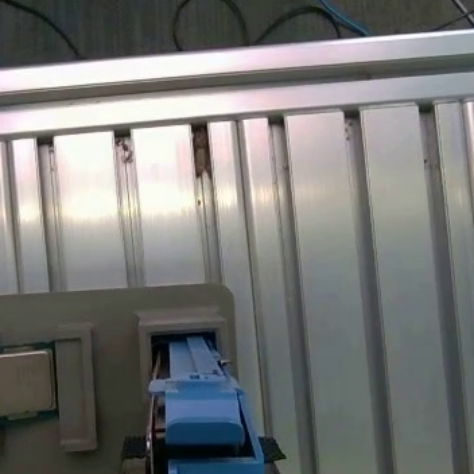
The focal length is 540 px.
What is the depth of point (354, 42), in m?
0.278
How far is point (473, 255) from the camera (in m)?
0.279
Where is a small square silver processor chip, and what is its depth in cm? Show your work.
Location: (20, 380)
Endpoints: (17, 351), (22, 415)
Apparent size = sqrt((22 - 17)**2 + (415 - 351)**2) = 64 px
Real size ~ 3.1 cm
Distance from the camera = focal length * real size / apparent size = 540 * 3.1 / 64 = 26.2 cm
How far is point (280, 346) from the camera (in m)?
0.276
